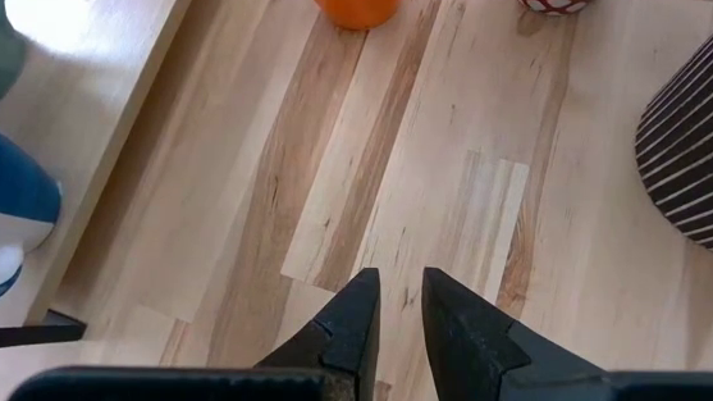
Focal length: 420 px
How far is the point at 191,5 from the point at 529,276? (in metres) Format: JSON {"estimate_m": 0.326}
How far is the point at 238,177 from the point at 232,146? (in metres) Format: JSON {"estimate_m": 0.024}
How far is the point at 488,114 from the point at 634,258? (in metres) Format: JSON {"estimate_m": 0.124}
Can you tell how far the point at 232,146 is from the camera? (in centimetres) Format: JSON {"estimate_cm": 29.8}
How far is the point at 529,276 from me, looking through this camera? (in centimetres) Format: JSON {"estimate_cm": 24.1}
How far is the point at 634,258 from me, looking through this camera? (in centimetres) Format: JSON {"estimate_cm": 23.4}
